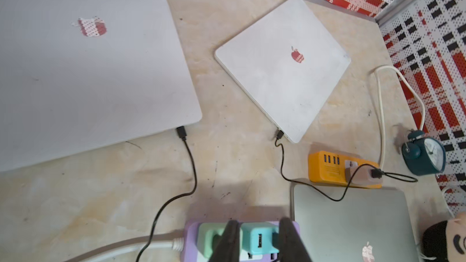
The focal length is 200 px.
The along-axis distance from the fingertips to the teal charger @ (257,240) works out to 7 cm.
